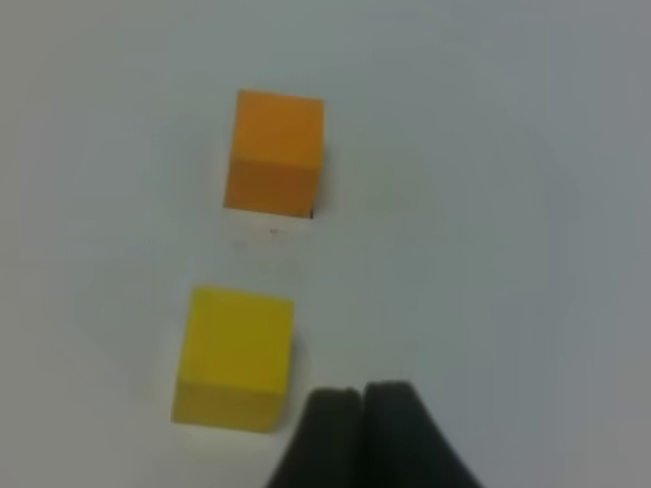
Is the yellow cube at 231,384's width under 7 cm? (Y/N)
Y

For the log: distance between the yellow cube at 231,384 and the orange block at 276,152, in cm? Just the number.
11.2

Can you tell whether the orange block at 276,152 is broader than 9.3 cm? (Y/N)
N

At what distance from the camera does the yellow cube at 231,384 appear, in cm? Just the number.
35.2

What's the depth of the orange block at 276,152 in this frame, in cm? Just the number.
41.7

